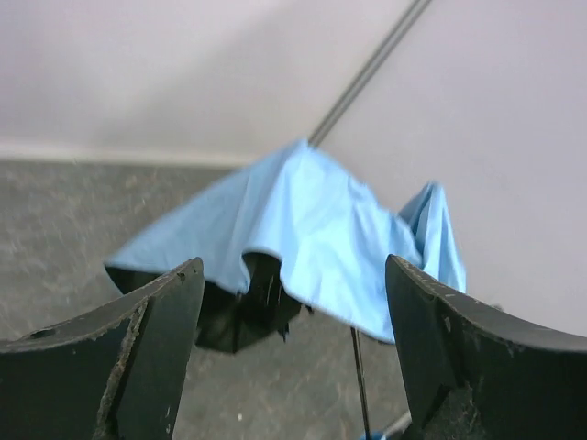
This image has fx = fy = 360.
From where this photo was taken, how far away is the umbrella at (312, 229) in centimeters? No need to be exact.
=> 28 centimeters
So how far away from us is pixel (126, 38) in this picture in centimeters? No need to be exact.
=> 58 centimeters
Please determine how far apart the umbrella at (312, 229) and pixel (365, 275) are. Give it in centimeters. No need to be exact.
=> 7 centimeters
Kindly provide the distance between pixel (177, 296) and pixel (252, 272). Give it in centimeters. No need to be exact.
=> 11 centimeters
